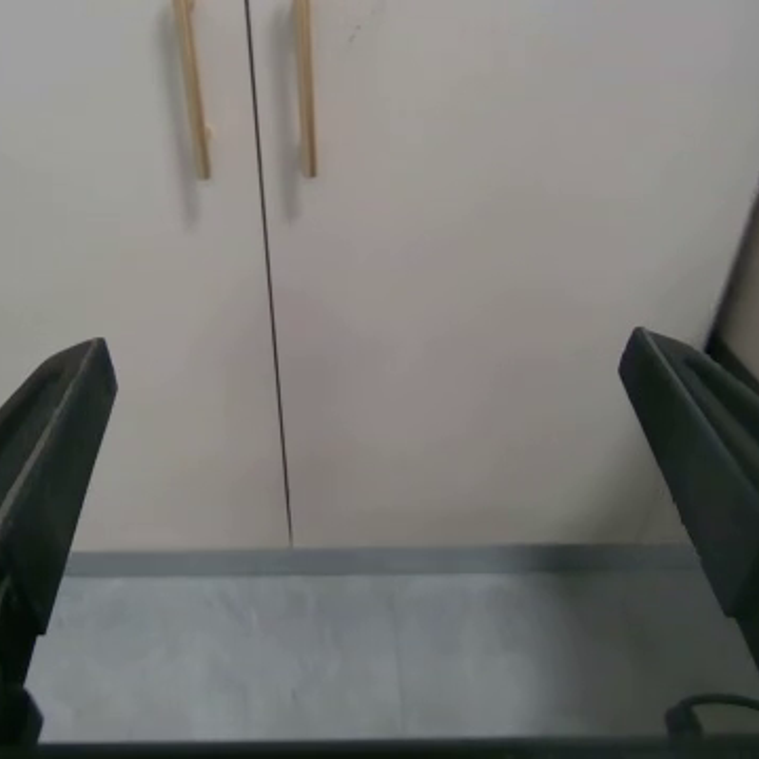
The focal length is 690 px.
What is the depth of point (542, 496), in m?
0.80
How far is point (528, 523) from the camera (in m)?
0.82
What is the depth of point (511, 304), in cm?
63.7
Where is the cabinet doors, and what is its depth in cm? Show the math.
Position in the image: (490, 256)
Edge pixels: (273, 273), (728, 273)
Apparent size = 728 - 273 = 455 px
Actual size ≈ 41.5 cm
Depth = focal length · actual size / apparent size = 690 · 41.5 / 455 = 62.9 cm
